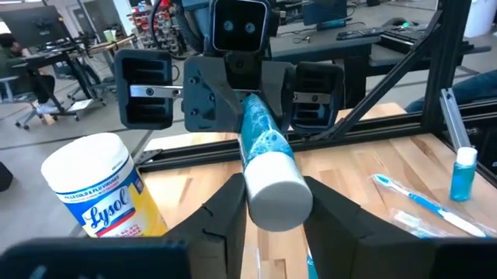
closest to fingertips between the white-lidded canister at (x=90, y=173) and the white cap at (x=278, y=192) ... white cap
offset from gripper axis to the blue tube at (x=261, y=139) (m; positive means right and down) ... [-0.005, -0.017]
gripper advance to level with the blue tube at (x=261, y=139) (m) ... 0.014
